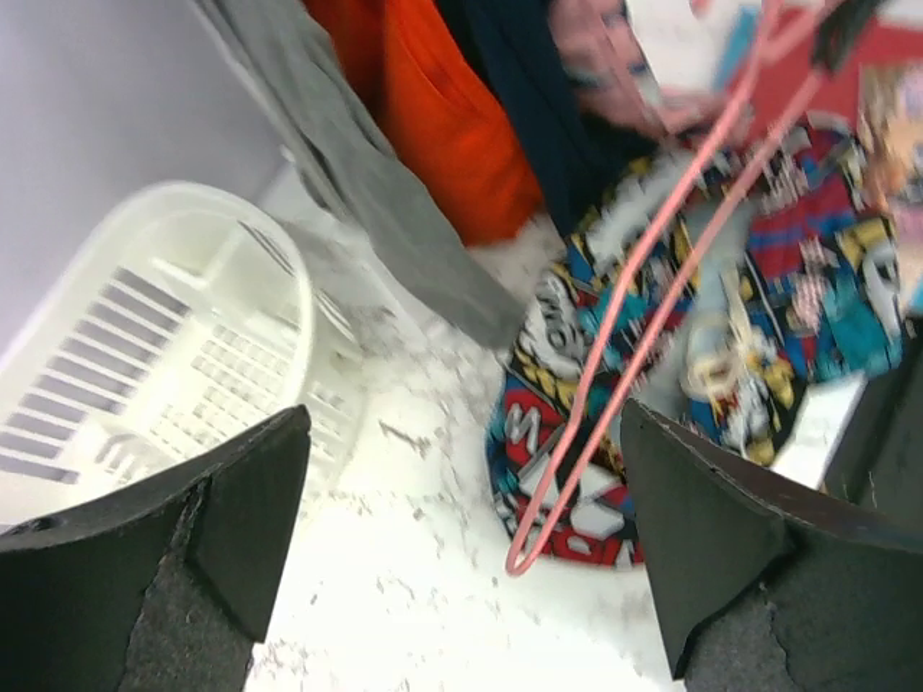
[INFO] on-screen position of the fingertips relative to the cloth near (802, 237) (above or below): below
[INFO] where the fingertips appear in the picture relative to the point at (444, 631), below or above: above
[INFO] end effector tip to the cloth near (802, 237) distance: 16.5 in
